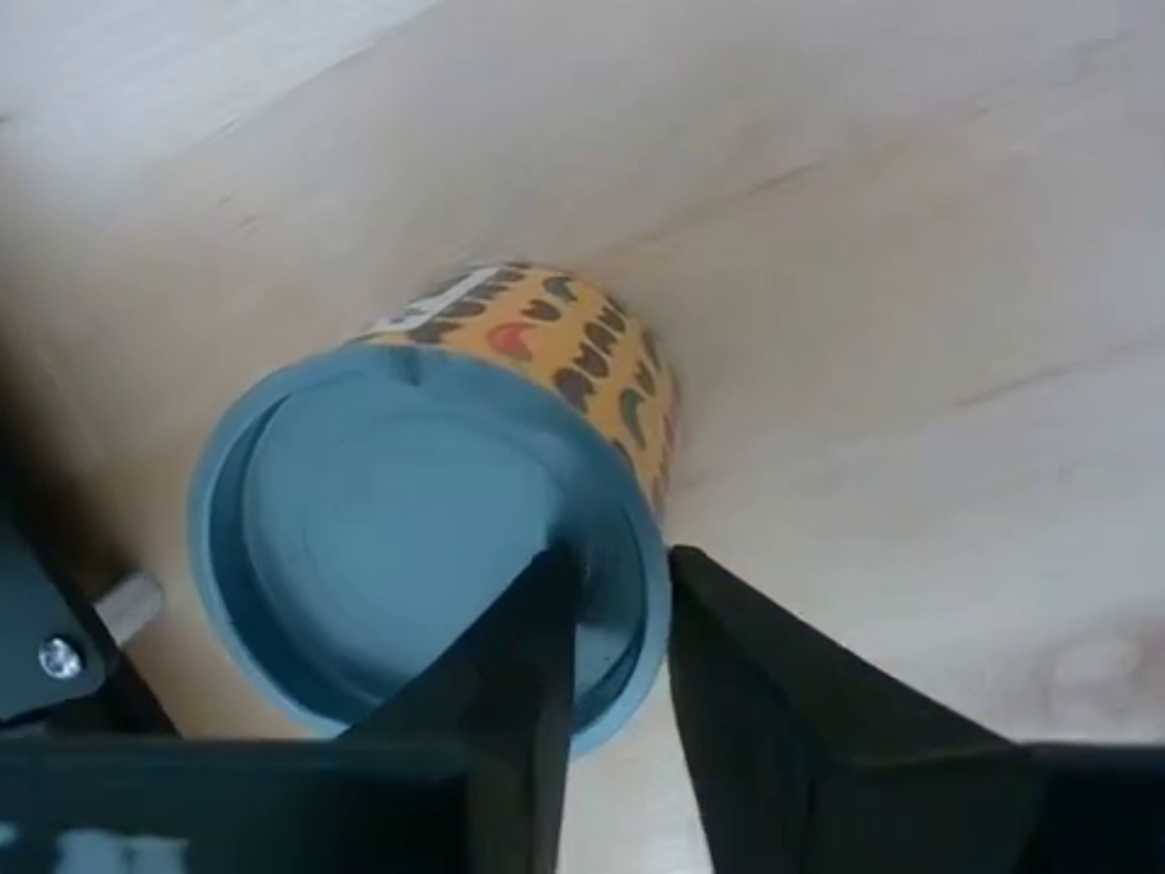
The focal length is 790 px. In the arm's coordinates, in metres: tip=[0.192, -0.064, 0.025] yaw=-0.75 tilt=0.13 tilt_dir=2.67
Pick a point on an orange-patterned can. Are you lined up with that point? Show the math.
Orange-patterned can: pixel (447, 535)
Where the gripper would land: (611, 581)
Gap right in the picture ≈ -0.022 m
Gap up in the picture ≈ 0.010 m
Picture right, in the arm's axes = (cos(yaw), sin(yaw)) = (cos(-0.75), sin(-0.75)) = (0.732, -0.682)
Picture up, in the arm's axes = (-sin(yaw), cos(yaw)) = (0.682, 0.732)
Move = gap right × picture right + gap up × picture up = -0.022 × (0.732, -0.682) + 0.010 × (0.682, 0.732) = (-0.009, 0.022) m
Target = tip + move = (0.192, -0.064) + (-0.009, 0.022) = (0.183, -0.042) m
Distance to move = √((-0.009)² + 0.022²) = 0.024 m
Lined up (within 0.02 m)? 0.024 ≥ 0.02, so no
